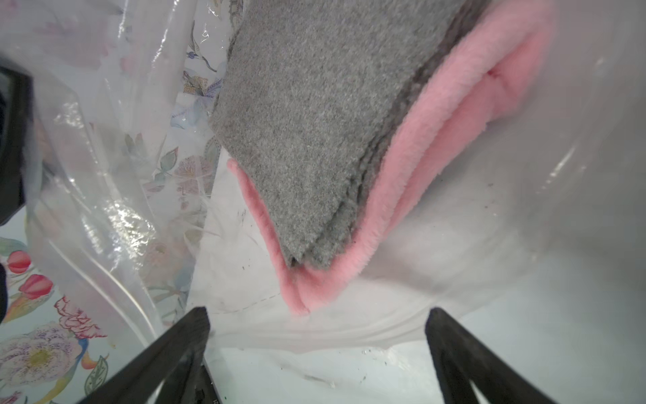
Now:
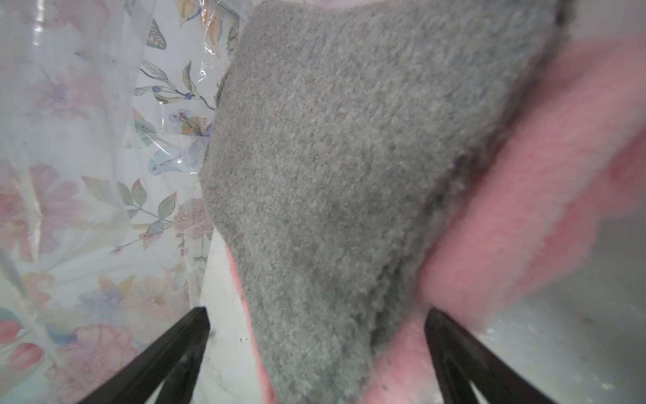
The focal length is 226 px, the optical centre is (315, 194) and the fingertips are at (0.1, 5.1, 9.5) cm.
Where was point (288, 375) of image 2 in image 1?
[299, 233]
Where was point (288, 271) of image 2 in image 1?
[301, 165]
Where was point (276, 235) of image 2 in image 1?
[291, 143]
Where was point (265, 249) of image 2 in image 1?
[281, 157]
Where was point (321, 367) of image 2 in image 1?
[324, 221]
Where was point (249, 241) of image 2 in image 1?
[266, 157]
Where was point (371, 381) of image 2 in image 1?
[356, 224]
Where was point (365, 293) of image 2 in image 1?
[357, 160]
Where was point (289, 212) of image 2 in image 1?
[302, 125]
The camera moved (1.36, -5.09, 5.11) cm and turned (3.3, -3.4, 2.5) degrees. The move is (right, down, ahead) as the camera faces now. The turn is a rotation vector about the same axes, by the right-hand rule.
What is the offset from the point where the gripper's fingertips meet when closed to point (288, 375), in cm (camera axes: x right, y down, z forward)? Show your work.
Match in image 1: (299, 233)
Lens distortion: small
With the camera's turn undone = (299, 233) rotated by (-3.3, 3.4, -2.5) degrees = (314, 247)
Shift in y = 247 - 375 = -128 px
Pixels from centre = 247 - 194 = 53 px
Depth = (focal length · move down - pixels from centre · move ahead) / shift = (226 · (-5.09) - 53 · 5.11) / (-128) = (-1150.34 - 270.83) / (-128) = -1421.17 / (-128) = 11.1 cm
Right of the camera ≈ -1.4 cm
Down from the camera ≈ 8.3 cm
Offset = (right, down, depth) - fingertips = (-1.4, 8.3, 11.1) - (0.1, 5.1, 9.5) = (-1.5, 3.2, 1.6) cm
Would closing now pinch that exact spot? no
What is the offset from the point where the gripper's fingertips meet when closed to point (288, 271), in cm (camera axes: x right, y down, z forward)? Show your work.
Match in image 1: (301, 165)
Lens distortion: small, but non-square pixels can throw off triangulation
Estimated depth ≈ 13.1 cm
Right of the camera ≈ -1.6 cm
Down from the camera ≈ 4.2 cm
Offset = (right, down, depth) - fingertips = (-1.6, 4.2, 13.1) - (0.1, 5.1, 9.5) = (-1.7, -0.9, 3.6) cm
Would closing now pinch that exact spot? no
